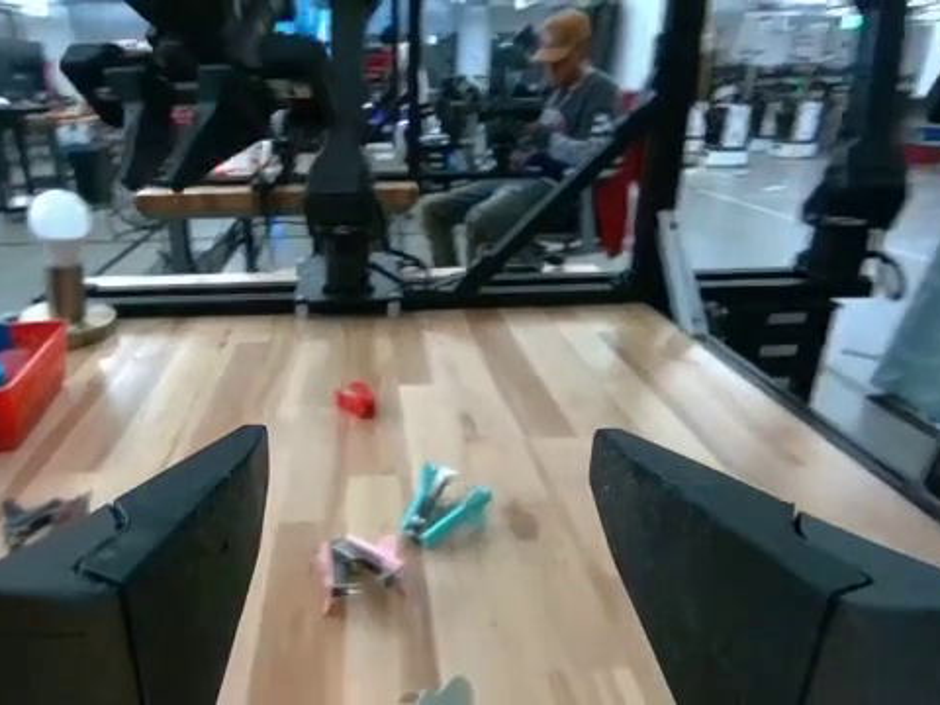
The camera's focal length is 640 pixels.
<question>How far is the teal staple remover from the fingertips, broken down into sideways, up-down and forward-back? (Unit: inches) Round it. Digits only. Count left and up and forward as positive.</question>
<answer>(-1, -7, 9)</answer>
